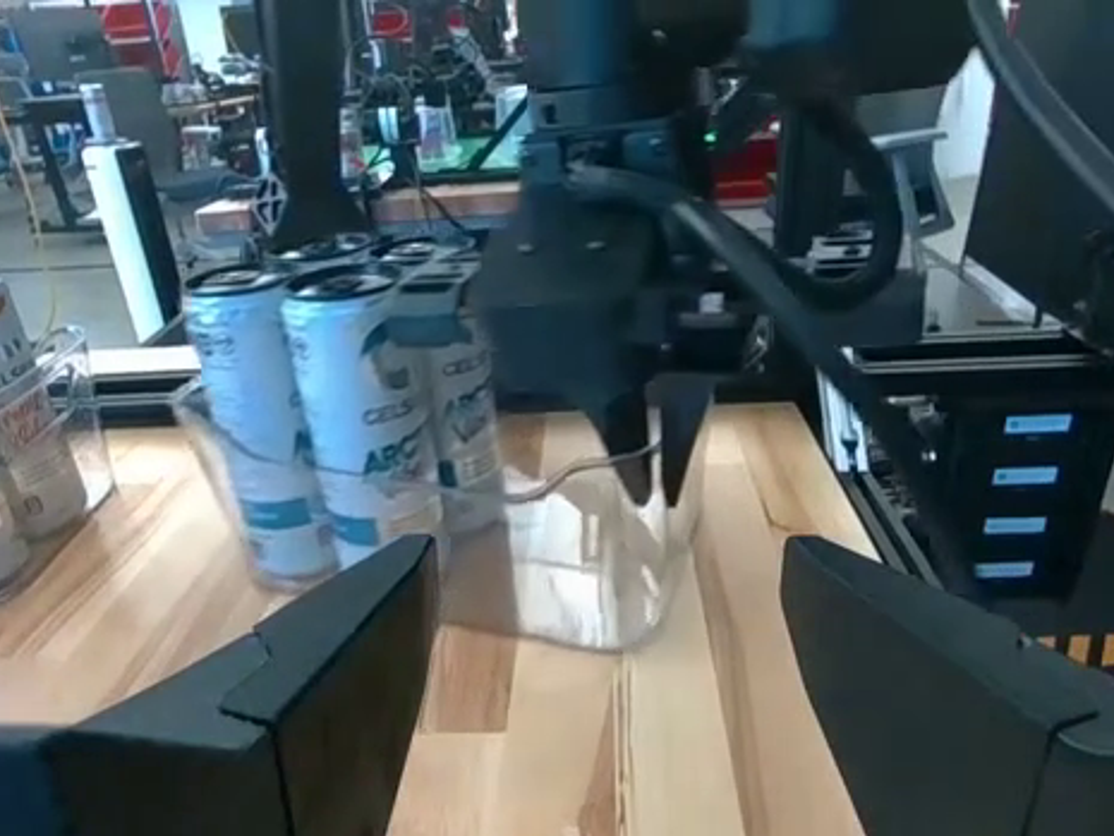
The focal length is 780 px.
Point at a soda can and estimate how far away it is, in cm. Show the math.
Pixel: (358, 372)
Endpoints: (310, 423), (425, 398)
Apparent size = sqrt((425 - 310)^2 + (423 - 398)^2) = 118 px
Actual size: about 4.6 cm
Depth = focal length * actual size / apparent size = 780 * 4.6 / 118 = 30.4 cm
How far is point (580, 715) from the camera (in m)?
0.316
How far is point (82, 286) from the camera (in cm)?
415.0
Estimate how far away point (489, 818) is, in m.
0.276
